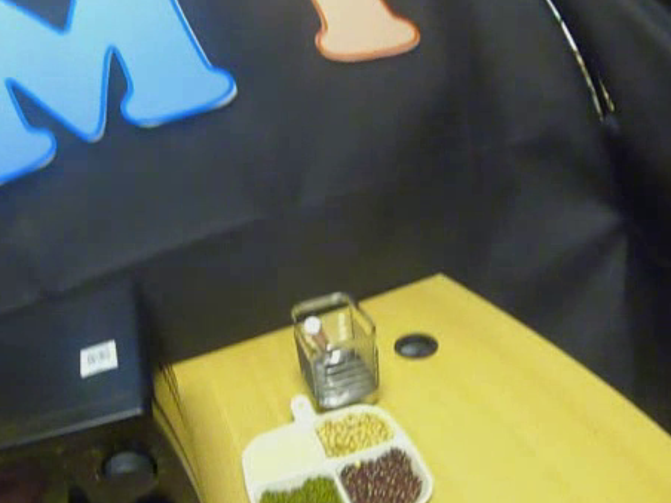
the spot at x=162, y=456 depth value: 27.8 centimeters
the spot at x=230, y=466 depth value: 43.8 centimeters
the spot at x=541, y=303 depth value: 81.6 centimeters
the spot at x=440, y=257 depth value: 75.2 centimeters
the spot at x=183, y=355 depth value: 61.6 centimeters
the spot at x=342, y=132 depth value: 61.7 centimeters
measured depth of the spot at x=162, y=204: 53.3 centimeters
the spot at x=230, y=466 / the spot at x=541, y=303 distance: 63.8 centimeters
